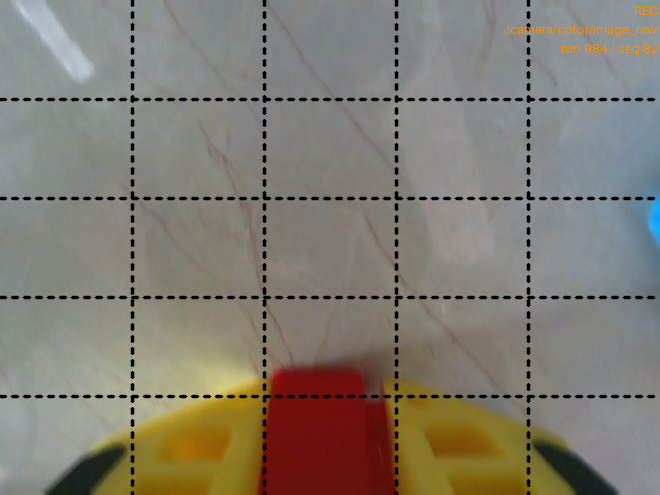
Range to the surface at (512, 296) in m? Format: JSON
{"estimate_m": 0.085}
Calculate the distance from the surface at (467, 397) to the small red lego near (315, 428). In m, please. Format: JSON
{"estimate_m": 0.048}
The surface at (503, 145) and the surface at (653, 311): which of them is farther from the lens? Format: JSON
{"estimate": "surface at (653, 311)"}
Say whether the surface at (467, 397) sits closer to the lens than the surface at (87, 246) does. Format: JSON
{"estimate": false}
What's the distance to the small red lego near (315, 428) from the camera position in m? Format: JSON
{"estimate_m": 0.076}
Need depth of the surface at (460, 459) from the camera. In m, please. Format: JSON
{"estimate_m": 0.059}
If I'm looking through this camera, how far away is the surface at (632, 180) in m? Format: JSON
{"estimate_m": 0.072}
